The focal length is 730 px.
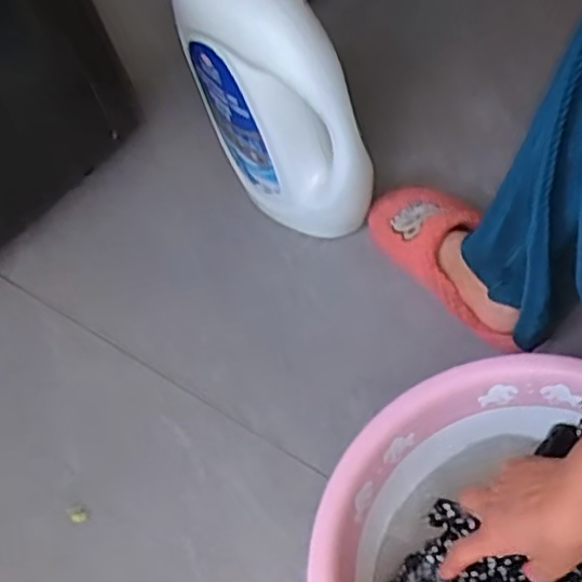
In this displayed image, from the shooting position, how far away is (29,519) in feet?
2.551

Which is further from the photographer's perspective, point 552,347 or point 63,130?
point 63,130

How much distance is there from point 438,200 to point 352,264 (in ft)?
0.433

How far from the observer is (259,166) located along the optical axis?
878mm

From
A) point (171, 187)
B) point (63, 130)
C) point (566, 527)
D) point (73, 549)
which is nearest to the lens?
point (566, 527)

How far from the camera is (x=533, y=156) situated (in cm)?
60.1

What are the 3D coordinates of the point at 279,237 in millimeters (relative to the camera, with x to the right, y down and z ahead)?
(-10, -65, 931)

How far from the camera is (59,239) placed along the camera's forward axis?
973 millimetres

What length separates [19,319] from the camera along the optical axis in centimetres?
91.9

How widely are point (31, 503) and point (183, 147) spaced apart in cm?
45.4

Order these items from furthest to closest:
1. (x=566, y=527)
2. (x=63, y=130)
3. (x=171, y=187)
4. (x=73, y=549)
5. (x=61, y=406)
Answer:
(x=63, y=130)
(x=171, y=187)
(x=61, y=406)
(x=73, y=549)
(x=566, y=527)

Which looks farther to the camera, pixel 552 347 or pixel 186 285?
pixel 186 285

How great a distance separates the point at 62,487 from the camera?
79.3cm

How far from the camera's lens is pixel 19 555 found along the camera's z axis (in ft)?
2.486

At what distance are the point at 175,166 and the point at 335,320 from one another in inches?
11.18

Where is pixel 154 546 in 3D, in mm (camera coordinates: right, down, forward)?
(-129, 251, 737)

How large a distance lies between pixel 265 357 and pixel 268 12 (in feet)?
1.171

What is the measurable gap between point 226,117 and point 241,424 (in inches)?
13.40

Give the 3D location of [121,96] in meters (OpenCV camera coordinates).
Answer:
(-0.234, -0.277, 1.146)

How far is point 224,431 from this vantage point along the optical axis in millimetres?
796

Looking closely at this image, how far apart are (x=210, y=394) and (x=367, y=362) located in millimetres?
176

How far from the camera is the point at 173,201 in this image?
94.6 cm

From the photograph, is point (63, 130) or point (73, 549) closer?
point (73, 549)
